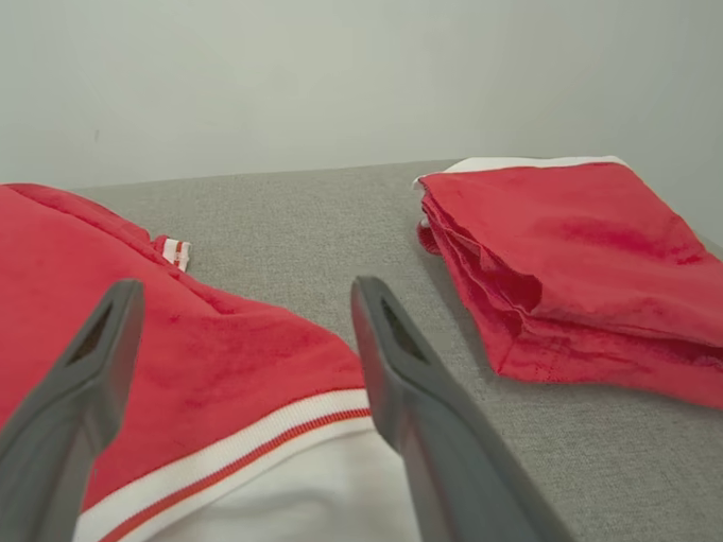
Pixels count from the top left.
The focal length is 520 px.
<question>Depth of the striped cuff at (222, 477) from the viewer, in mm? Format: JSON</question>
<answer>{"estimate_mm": 146}</answer>
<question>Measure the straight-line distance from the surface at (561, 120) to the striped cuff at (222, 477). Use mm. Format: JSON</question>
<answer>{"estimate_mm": 655}</answer>
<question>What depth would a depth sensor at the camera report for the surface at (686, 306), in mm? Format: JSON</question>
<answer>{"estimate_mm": 237}</answer>
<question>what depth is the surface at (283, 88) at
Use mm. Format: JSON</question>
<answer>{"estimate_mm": 589}</answer>
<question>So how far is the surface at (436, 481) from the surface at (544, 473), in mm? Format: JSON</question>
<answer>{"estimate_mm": 161}</answer>
